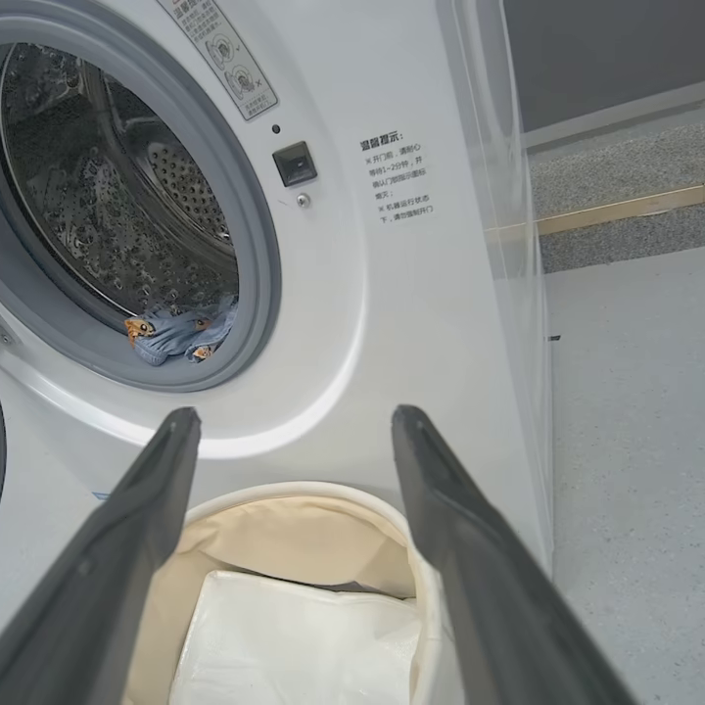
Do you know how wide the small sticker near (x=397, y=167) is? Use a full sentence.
Edge to edge, the small sticker near (x=397, y=167) spans 3 centimetres.
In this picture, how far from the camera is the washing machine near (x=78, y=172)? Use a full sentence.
In this image, the depth of the washing machine near (x=78, y=172) is roughly 69 centimetres.
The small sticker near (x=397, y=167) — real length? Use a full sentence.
The maximum extent of the small sticker near (x=397, y=167) is roughly 5 centimetres.
